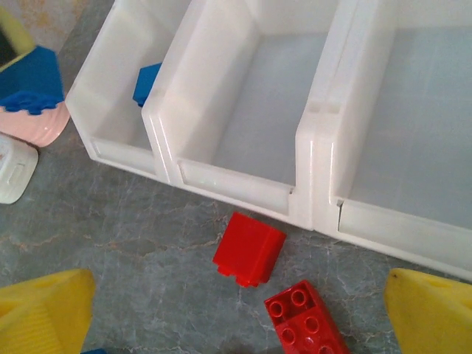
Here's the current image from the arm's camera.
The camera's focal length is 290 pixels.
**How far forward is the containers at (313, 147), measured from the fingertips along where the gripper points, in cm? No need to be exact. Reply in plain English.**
Ignoring sideways offset, the containers at (313, 147) is ahead of the fingertips along the tool axis by 7 cm.

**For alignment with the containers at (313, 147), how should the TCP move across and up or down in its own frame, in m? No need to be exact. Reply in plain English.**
The in-plane displacement from the gripper axis to the containers at (313, 147) amounts to 0.04 m right and 0.02 m up.

